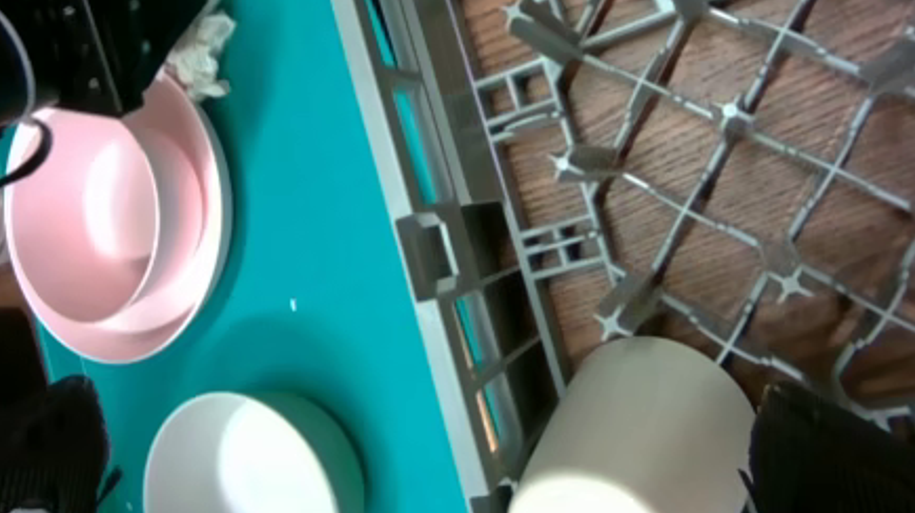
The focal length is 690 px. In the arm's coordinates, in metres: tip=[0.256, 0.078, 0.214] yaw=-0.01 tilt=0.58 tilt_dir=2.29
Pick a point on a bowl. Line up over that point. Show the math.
Bowl: pixel (255, 484)
Going straight down, the gripper lands at: (632, 246)
Offset right in the picture ≈ -0.203 m
Offset up in the picture ≈ -0.144 m
Picture right, in the arm's axes = (cos(yaw), sin(yaw)) = (cos(-0.01), sin(-0.01)) = (1.000, -0.010)
Picture up, in the arm's axes = (-sin(yaw), cos(yaw)) = (0.010, 1.000)
Move = offset right × picture right + offset up × picture up = -0.203 × (1.000, -0.010) + (-0.144) × (0.010, 1.000) = (-0.204, -0.142) m
Target = tip + move = (0.256, 0.078) + (-0.204, -0.142) = (0.052, -0.064) m
Length of the move = √((-0.204)² + (-0.142)²) = 0.249 m
Already lined up (within 0.02 m)? 0.249 ≥ 0.02, so no
